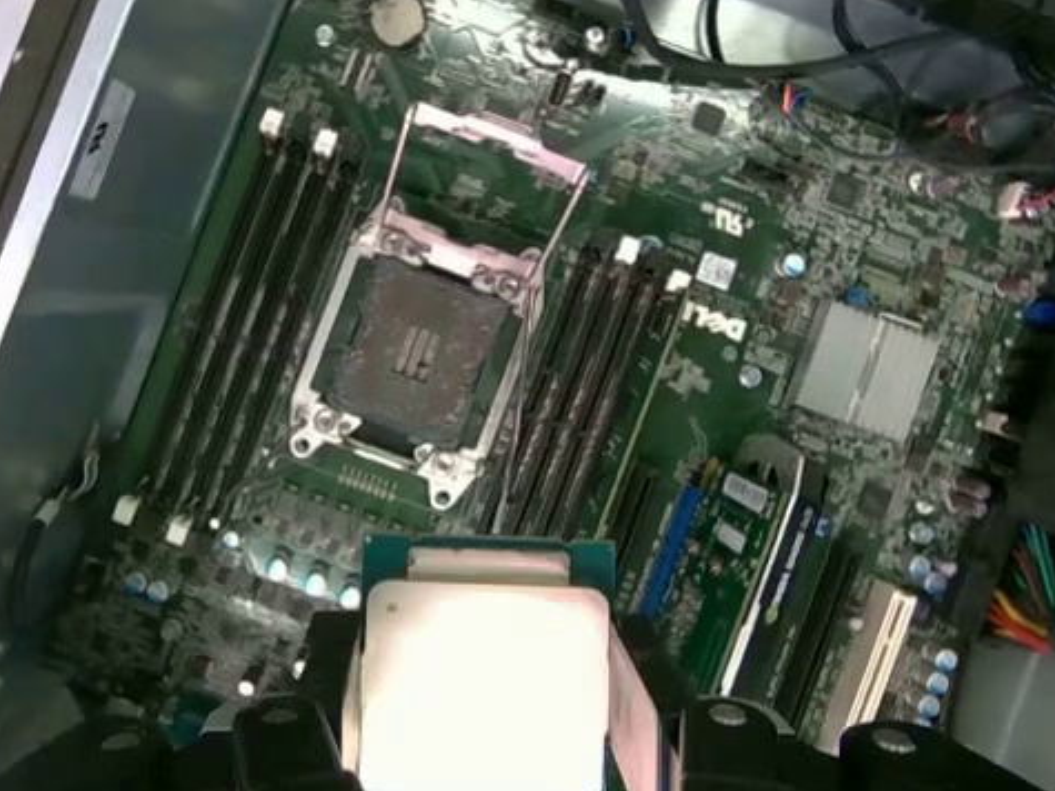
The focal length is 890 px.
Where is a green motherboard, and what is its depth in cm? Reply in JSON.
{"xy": [520, 287], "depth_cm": 32.4}
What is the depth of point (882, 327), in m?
0.325
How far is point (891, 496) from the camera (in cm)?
33.2
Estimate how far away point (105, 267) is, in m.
0.255
